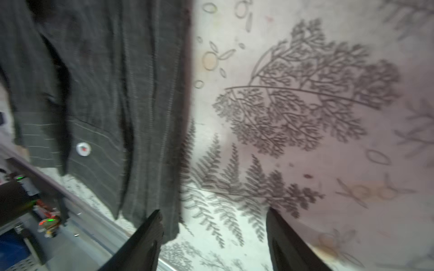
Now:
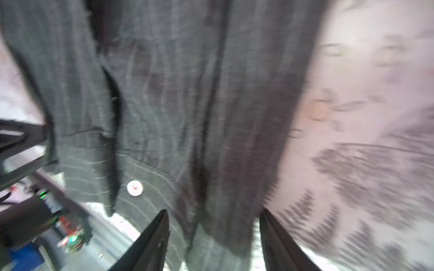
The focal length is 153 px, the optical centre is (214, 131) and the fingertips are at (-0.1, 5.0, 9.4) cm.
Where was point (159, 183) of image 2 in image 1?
[103, 142]
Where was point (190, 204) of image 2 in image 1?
[121, 152]
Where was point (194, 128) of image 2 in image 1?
[116, 83]
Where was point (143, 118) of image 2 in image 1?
[83, 82]
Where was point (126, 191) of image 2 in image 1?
[76, 152]
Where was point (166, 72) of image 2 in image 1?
[91, 37]
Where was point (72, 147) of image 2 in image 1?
[26, 113]
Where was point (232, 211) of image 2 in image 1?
[149, 153]
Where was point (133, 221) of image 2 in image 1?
[84, 179]
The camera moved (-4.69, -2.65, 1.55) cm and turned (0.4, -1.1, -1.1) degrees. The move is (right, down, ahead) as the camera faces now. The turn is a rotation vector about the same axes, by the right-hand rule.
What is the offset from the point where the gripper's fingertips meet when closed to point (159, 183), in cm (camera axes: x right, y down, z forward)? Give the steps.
Match in image 1: (103, 142)
Lens distortion: small
With the camera's turn undone = (103, 142) rotated by (-0.4, 1.1, 1.1) degrees = (107, 141)
Disparity in x = 107 - 159 = -52 px
Pixels from centre = 107 - 214 = -107 px
Depth = (focal length * move right - pixels from centre * move ahead) / disparity = (153 * (-4.69) - (-107) * 1.55) / (-52) = (-717.57 - (-165.85)) / (-52) = -551.72 / (-52) = 10.6 cm
Right of the camera ≈ -3.8 cm
Down from the camera ≈ 3.4 cm
Offset = (right, down, depth) - fingertips = (-3.8, 3.4, 10.6) - (-0.1, 5.0, 9.4) = (-3.7, -1.6, 1.2) cm
Is that point where the fingertips would close? no
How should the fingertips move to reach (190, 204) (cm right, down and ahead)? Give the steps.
Match in image 1: (121, 152)
Lens distortion: small
With the camera's turn undone = (121, 152) rotated by (-0.4, 1.1, 1.1) degrees = (125, 151)
Disparity in x = 125 - 190 = -65 px
Pixels from centre = 125 - 214 = -89 px
Depth = (focal length * move right - pixels from centre * move ahead) / disparity = (153 * (-4.69) - (-89) * 1.55) / (-65) = (-717.57 - (-137.95)) / (-65) = -579.62 / (-65) = 8.9 cm
Right of the camera ≈ -1.4 cm
Down from the camera ≈ 4.0 cm
Offset = (right, down, depth) - fingertips = (-1.4, 4.0, 8.9) - (-0.1, 5.0, 9.4) = (-1.3, -1.0, -0.5) cm
Is that point where the fingertips would close? maybe
